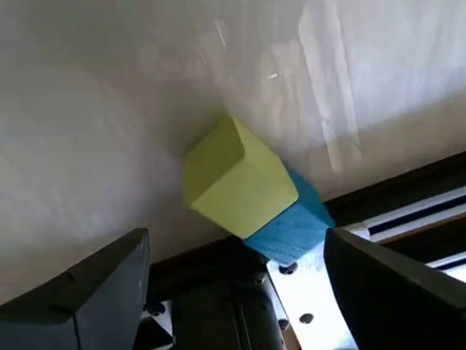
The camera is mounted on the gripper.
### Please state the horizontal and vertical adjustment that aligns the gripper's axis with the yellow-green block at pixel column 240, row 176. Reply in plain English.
Shift 0.3 cm right and 1.9 cm up.

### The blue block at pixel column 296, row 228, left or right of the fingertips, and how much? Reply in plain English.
Something like 2.8 cm right.

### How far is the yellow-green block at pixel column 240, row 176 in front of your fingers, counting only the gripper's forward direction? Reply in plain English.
1.5 cm ahead.

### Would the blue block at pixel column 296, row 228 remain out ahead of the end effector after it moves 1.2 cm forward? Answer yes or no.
Yes.

